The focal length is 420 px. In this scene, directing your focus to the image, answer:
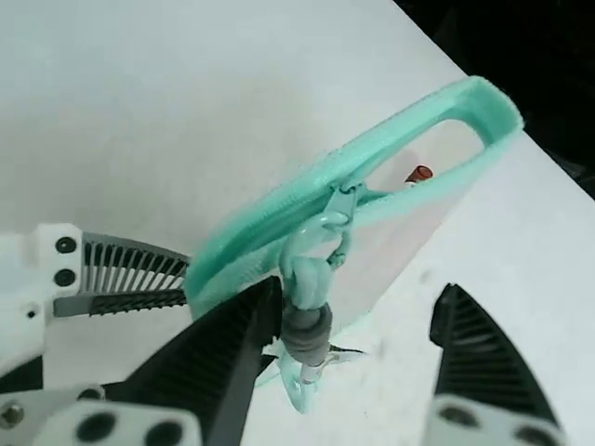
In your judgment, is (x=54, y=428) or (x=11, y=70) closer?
(x=54, y=428)

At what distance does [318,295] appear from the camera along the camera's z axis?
12.3 centimetres

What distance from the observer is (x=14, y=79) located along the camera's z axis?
1.035 ft

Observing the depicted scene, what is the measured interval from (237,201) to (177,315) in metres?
0.096

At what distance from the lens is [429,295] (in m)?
0.347

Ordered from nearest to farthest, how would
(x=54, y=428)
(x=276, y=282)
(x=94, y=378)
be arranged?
(x=54, y=428) → (x=276, y=282) → (x=94, y=378)

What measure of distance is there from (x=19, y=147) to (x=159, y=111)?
102 mm

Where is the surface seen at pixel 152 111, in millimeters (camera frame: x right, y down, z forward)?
(-123, -89, 334)

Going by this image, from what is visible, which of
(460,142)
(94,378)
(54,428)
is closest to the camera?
(54,428)

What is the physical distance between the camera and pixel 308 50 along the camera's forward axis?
1.261 ft

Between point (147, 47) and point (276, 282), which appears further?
point (147, 47)

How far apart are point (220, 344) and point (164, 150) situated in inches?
10.23

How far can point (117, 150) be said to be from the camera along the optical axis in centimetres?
31.9

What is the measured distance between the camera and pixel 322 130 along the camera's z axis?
1.195 ft

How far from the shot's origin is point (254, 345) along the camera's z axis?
0.107 metres

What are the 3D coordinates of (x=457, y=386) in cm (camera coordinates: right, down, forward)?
(3.3, 3.6, 9.2)

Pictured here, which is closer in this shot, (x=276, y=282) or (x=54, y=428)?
(x=54, y=428)

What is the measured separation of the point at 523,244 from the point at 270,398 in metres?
0.260

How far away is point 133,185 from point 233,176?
0.075 meters

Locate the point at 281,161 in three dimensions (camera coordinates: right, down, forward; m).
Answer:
(-0.022, -0.052, 0.347)

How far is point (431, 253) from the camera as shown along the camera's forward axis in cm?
35.7

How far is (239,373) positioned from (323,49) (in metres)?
0.354

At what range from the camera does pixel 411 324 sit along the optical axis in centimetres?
33.6
